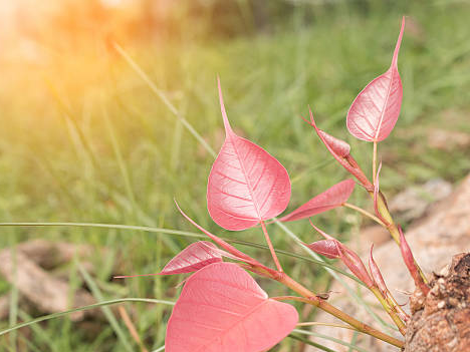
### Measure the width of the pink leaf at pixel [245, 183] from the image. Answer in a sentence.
The width of the pink leaf at pixel [245, 183] is 4.0 centimeters.

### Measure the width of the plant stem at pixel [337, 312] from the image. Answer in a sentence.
The width of the plant stem at pixel [337, 312] is 0.4 centimeters.

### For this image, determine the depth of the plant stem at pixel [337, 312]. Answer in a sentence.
The camera sees the plant stem at pixel [337, 312] at a depth of 27.4 centimeters.

